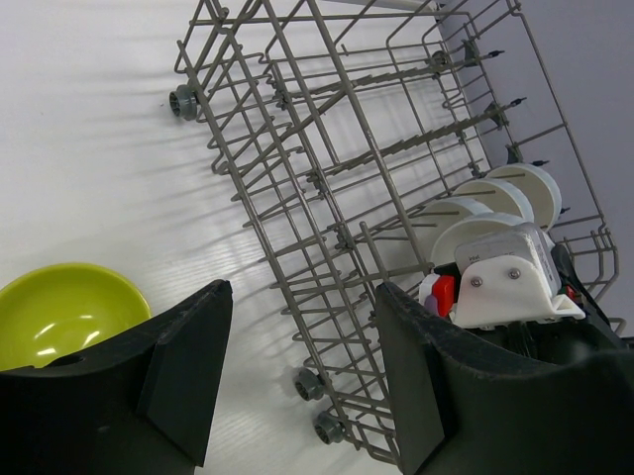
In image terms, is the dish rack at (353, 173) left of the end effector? no
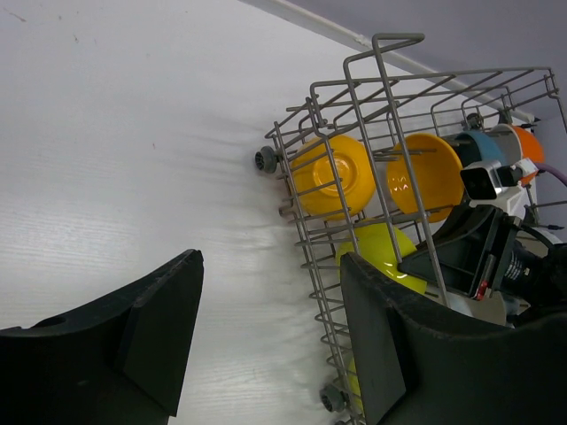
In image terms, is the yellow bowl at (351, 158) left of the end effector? no
